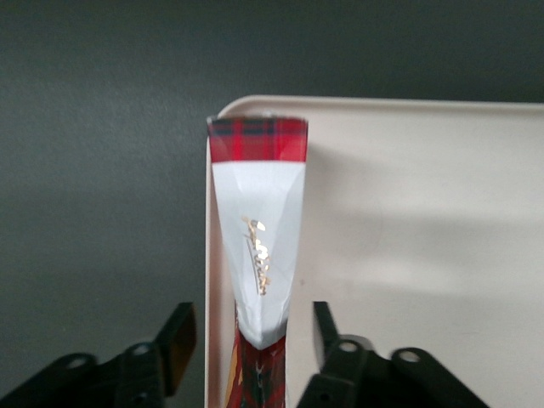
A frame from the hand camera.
the cream-white tray at pixel <408, 254> distance from lens: 9 inches.
the point at <135, 391> camera distance: 3 inches.
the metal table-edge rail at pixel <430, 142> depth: Not in the image.
depth to the point at <428, 374>: 4 inches.
